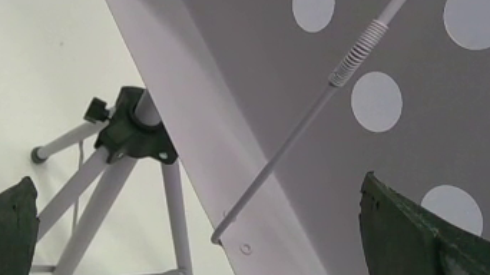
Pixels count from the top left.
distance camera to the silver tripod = 37.4 cm
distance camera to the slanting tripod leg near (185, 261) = 50.0 cm
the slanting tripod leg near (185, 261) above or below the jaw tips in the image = below
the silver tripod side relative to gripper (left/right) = left
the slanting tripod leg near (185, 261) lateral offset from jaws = 2.4 cm left
